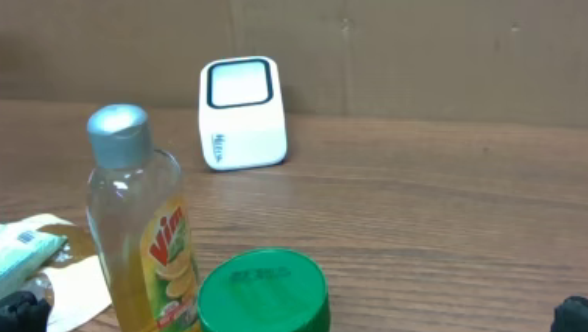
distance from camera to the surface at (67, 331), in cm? 36.0 cm
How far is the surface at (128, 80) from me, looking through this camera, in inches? 29.9 in
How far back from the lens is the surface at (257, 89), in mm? 553 mm
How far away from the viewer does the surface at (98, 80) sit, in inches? 30.8 in
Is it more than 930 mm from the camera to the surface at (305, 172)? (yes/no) No
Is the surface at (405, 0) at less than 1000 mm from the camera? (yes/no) Yes
